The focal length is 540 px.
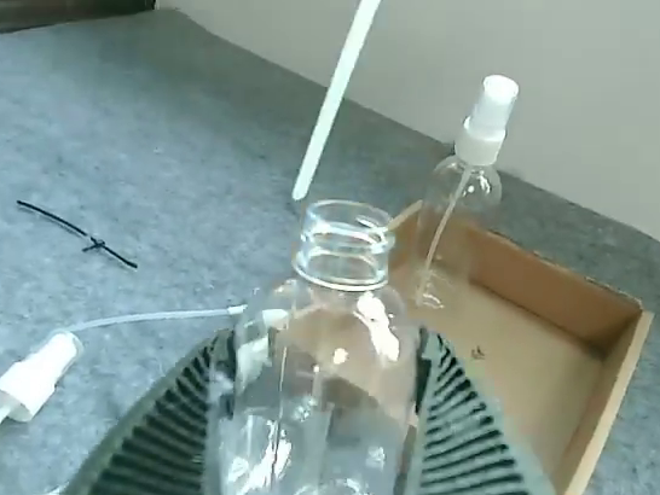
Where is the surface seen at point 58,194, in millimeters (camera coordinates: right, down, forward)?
(-193, -37, 393)

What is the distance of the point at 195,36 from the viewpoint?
0.655 meters

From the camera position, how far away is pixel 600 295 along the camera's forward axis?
1.045 feet

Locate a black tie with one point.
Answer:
(93, 243)

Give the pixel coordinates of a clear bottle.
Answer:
(328,351)

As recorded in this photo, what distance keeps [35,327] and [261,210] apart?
0.168 metres

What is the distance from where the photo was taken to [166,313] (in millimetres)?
318

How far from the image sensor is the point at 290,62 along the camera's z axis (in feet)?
2.008

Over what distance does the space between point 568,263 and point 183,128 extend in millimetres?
340

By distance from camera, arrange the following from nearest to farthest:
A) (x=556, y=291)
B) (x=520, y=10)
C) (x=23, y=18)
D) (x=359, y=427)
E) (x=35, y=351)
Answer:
1. (x=359, y=427)
2. (x=35, y=351)
3. (x=556, y=291)
4. (x=520, y=10)
5. (x=23, y=18)

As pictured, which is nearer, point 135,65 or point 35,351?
point 35,351

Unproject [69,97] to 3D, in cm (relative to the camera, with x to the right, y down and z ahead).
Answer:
(-23.9, -13.8, 50.7)

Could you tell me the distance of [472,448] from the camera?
88 millimetres

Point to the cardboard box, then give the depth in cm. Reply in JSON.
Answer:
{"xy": [530, 343], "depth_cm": 33.1}

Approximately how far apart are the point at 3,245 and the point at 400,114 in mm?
365

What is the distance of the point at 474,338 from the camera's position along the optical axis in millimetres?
330

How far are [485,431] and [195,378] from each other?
0.054 meters

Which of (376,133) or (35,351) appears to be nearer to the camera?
(35,351)

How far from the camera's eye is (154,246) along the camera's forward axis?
0.362 metres

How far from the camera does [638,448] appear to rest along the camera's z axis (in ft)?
0.931
